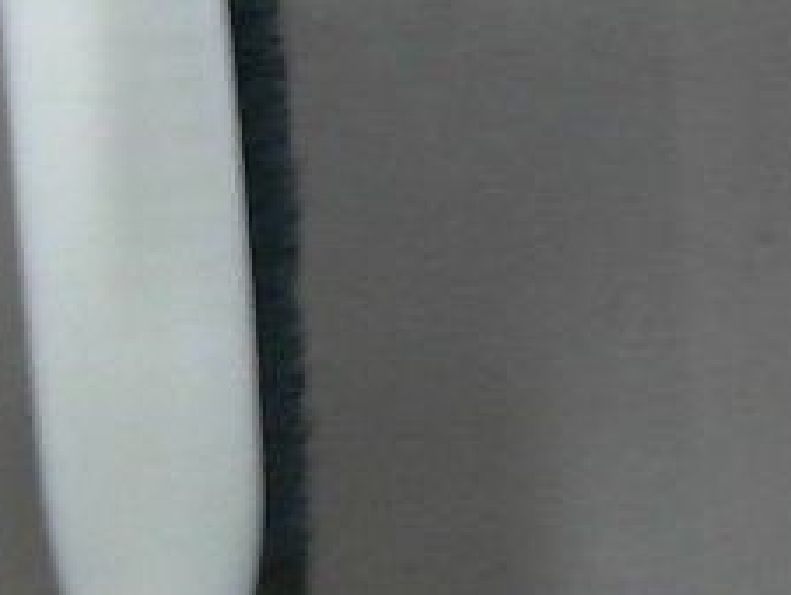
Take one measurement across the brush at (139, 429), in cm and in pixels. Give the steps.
Actual size ~ 5.3 cm
Opposite edges: (39, 437), (301, 418)
Size in pixels = sqrt((301 - 39)**2 + (437 - 418)**2) = 263 px
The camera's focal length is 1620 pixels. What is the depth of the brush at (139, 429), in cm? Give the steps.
Distance = focal length * actual size / size in pixels = 1620 * 5.3 / 263 = 32.6 cm
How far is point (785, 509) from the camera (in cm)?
33.8
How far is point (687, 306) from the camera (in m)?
0.337
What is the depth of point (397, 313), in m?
0.340
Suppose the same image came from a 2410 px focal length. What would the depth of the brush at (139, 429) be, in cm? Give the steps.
Distance = focal length * actual size / size in pixels = 2410 * 5.3 / 263 = 48.6 cm
